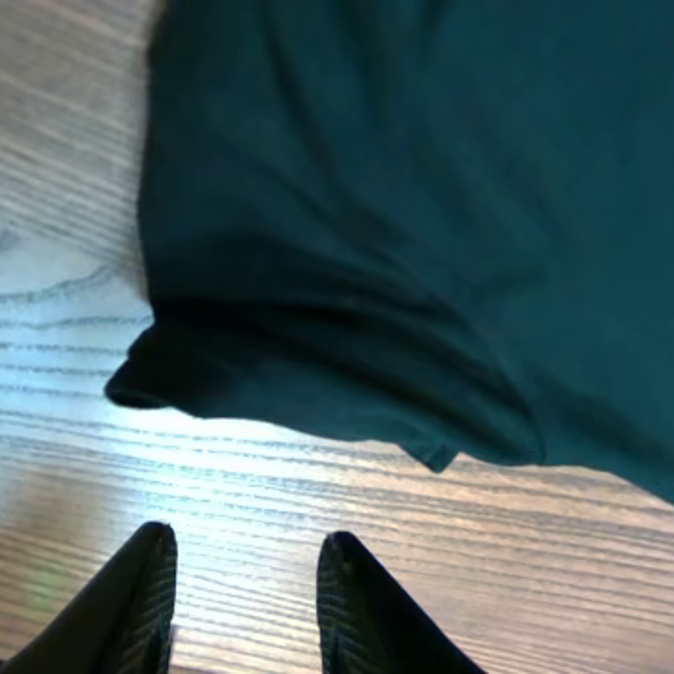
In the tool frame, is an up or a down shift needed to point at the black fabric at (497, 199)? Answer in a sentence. To aim directly at the black fabric at (497, 199), the end effector must shift, in its own frame, up.
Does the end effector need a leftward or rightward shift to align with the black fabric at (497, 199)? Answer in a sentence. Relative to my fingers, the black fabric at (497, 199) is on my right.
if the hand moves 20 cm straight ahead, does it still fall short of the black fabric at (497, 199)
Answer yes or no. no
